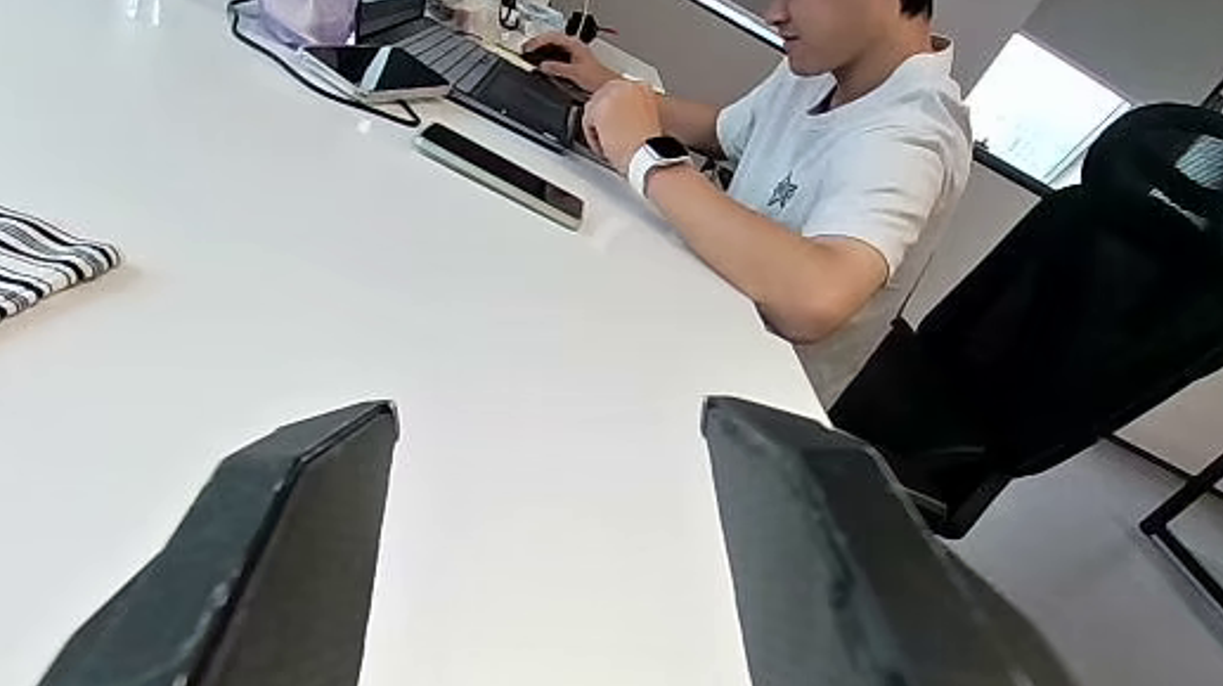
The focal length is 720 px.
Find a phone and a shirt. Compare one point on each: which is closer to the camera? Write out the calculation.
Phone: pixel (438, 143), depth ≈ 58.6 cm
Shirt: pixel (871, 171), depth ≈ 74.7 cm
Comparison: 58.6 < 74.7
Closer: phone
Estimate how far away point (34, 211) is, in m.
0.306
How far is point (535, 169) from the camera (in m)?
0.692
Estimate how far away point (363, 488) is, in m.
0.088
